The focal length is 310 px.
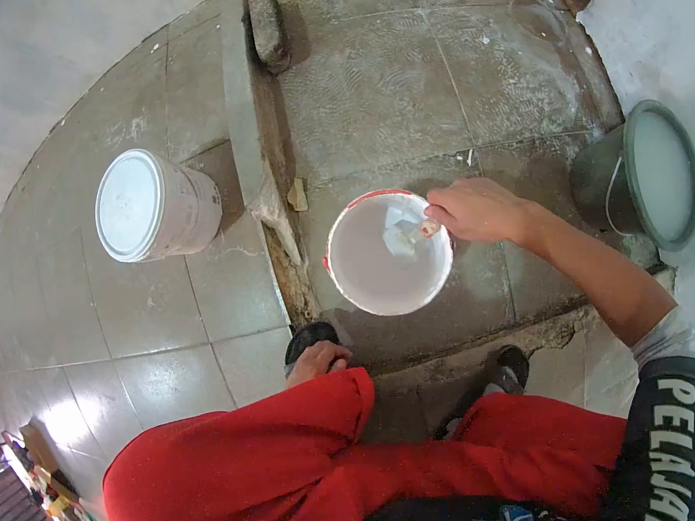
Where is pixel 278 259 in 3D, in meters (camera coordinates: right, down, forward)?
(-0.137, -0.001, 0.610)

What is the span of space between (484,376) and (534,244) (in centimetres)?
35.1

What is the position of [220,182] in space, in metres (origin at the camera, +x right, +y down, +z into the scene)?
(-0.260, -0.154, 0.580)

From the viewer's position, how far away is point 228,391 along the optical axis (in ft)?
2.040

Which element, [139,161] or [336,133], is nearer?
[139,161]

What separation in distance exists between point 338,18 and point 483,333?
0.798 meters

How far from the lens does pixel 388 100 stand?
0.588m

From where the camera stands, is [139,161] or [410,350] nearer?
[139,161]

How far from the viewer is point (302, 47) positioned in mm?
584

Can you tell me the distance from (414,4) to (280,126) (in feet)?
1.501

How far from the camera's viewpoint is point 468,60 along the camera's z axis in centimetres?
56.2

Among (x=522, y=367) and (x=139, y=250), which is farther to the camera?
(x=522, y=367)

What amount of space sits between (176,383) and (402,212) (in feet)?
2.171

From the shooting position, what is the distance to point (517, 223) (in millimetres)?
303

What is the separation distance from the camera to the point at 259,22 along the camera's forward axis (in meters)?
0.488

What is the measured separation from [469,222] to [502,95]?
436mm

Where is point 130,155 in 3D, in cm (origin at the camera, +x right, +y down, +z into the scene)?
(-36.3, -16.6, 39.6)

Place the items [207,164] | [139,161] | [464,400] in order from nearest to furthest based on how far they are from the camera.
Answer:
[139,161], [464,400], [207,164]

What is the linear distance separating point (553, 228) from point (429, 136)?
38.8cm

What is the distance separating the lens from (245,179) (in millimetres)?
528

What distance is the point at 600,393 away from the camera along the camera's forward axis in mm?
519

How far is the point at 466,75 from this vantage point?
0.565m

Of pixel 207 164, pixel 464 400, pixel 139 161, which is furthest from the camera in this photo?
pixel 207 164
